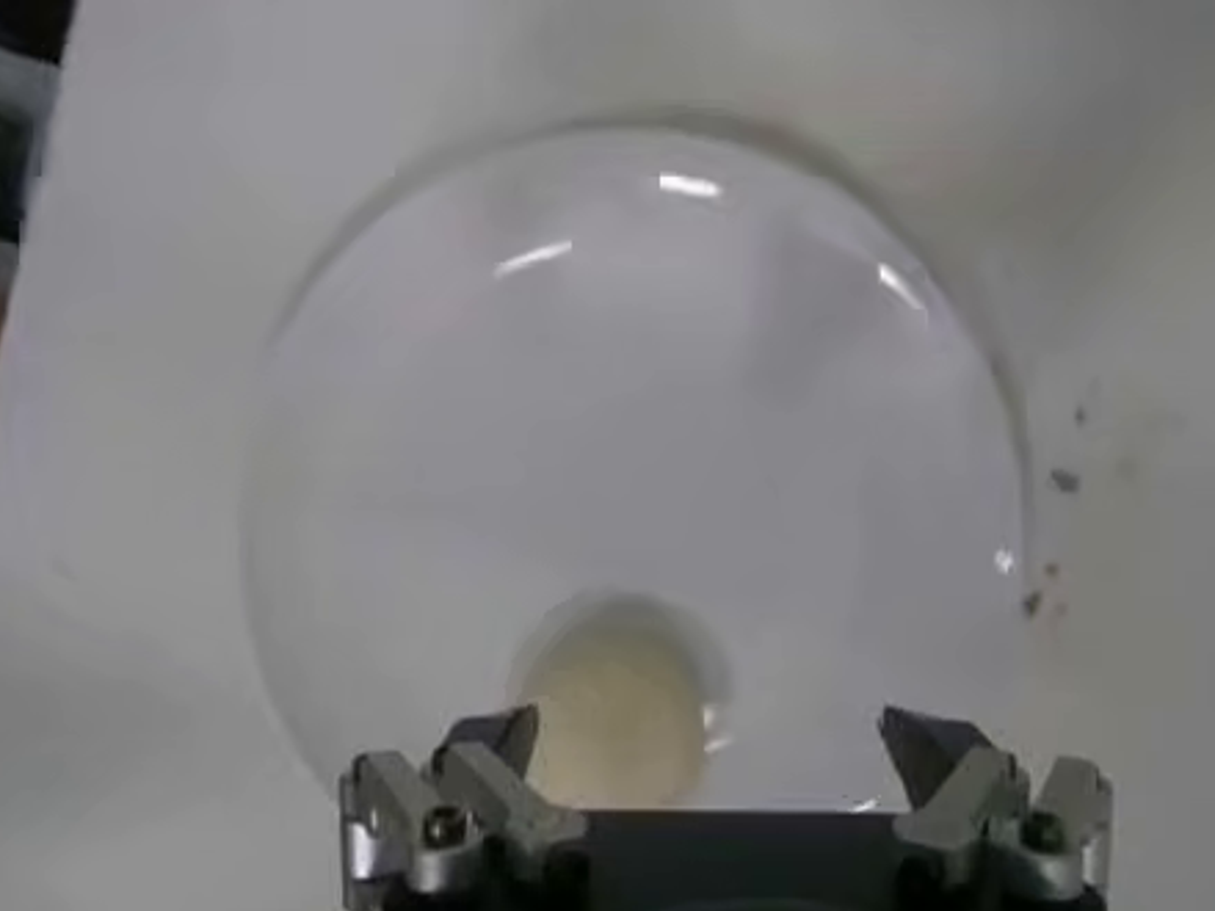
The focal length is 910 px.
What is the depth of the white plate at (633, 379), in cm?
37.5
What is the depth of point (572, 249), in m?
0.37
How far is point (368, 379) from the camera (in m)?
0.36
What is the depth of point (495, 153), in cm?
37.4
